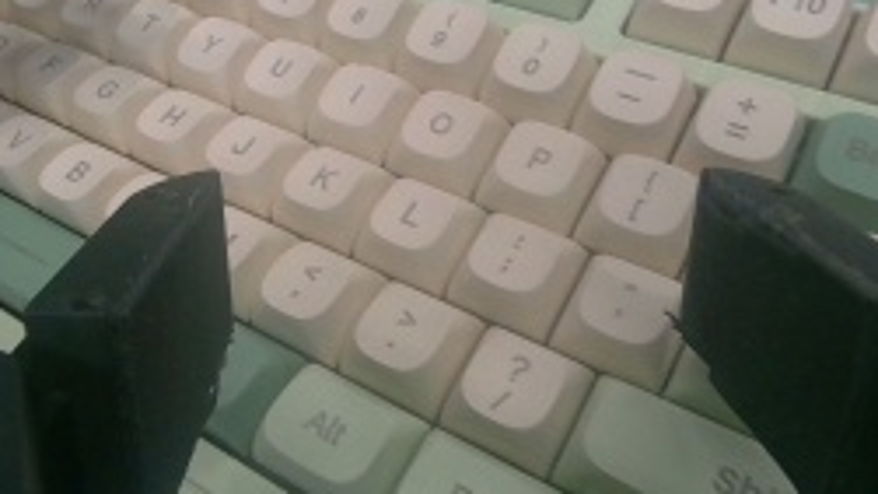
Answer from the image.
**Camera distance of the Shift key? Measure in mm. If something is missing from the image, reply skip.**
~99 millimetres

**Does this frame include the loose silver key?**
no

